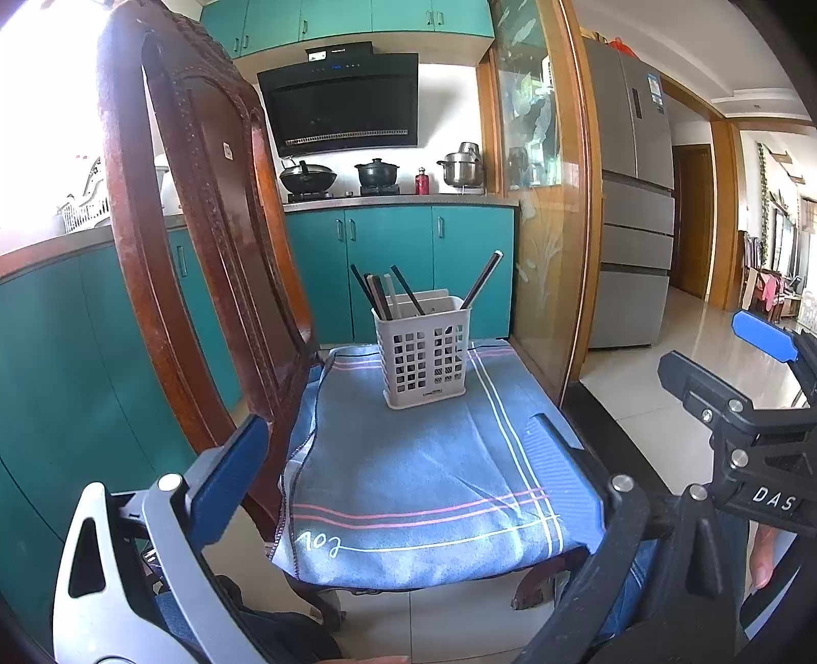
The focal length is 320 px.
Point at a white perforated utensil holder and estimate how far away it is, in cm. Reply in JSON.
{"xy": [421, 349], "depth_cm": 46.9}
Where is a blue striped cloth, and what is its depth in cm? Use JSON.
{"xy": [463, 487], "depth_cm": 33.5}
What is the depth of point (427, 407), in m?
0.494
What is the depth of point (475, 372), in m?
0.570
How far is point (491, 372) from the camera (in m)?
0.558
